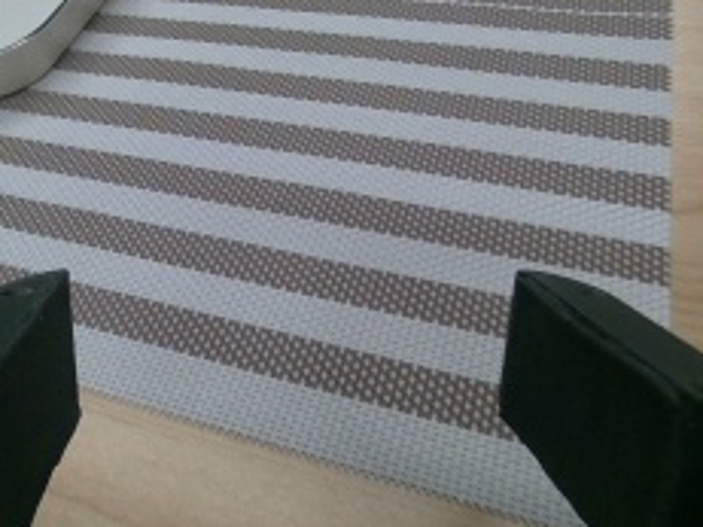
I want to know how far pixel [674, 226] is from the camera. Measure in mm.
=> Pixel [674, 226] sits about 168 mm away.
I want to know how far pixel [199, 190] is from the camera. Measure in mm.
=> Pixel [199, 190] sits about 177 mm away.
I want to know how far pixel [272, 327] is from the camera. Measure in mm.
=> Pixel [272, 327] sits about 150 mm away.
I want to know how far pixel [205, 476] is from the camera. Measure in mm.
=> Pixel [205, 476] sits about 129 mm away.
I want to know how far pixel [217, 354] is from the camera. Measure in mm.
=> Pixel [217, 354] sits about 146 mm away.
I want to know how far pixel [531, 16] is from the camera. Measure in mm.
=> Pixel [531, 16] sits about 221 mm away.
